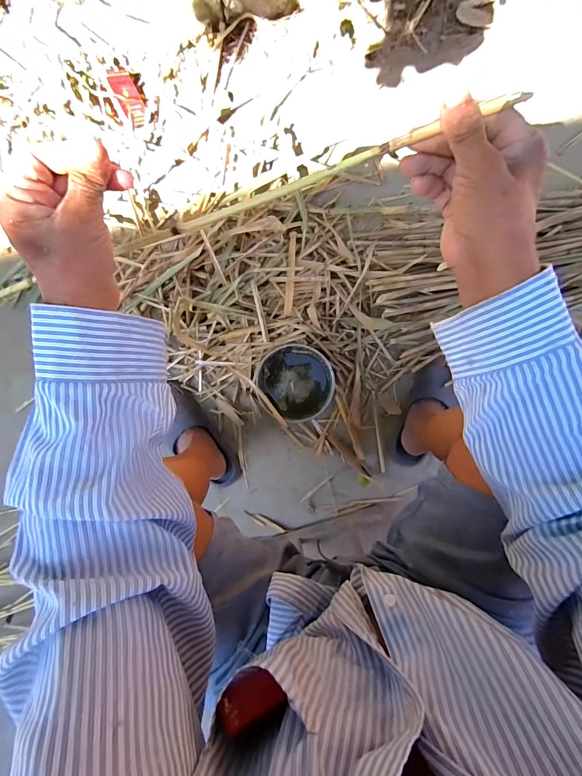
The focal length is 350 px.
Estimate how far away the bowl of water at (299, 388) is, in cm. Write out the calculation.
Edge pixels: (255, 382), (335, 382)
True span ≈ 17.1 cm
Span in the image = 335 - 255 = 80 px
Depth = focal length × true span / span in the image = 350 × 17.1 / 80 = 74.8 cm
